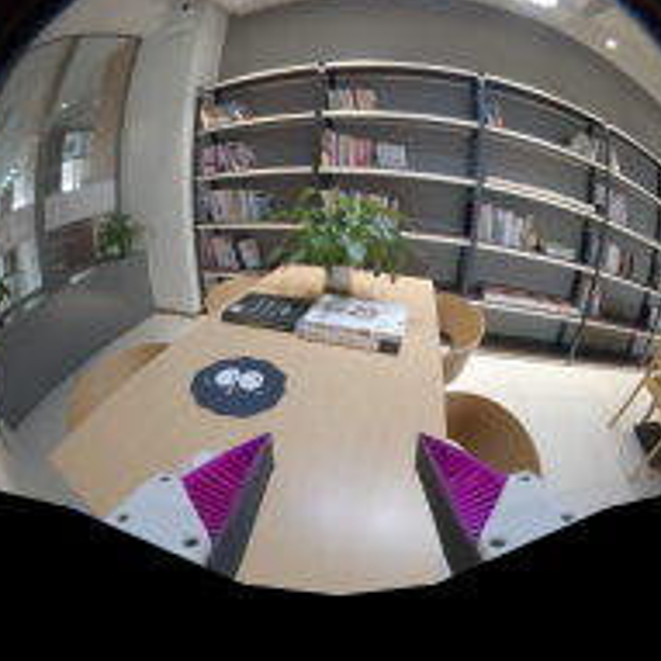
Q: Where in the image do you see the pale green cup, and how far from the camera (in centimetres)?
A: Pale green cup not found
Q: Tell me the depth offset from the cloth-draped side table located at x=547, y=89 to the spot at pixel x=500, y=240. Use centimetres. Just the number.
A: No cloth-draped side table in this image
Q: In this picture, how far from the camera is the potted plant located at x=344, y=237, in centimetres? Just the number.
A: 80.5
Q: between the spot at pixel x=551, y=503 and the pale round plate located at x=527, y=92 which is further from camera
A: Not in this picture
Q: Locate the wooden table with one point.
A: x=327, y=420
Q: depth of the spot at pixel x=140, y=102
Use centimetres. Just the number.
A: 178.0
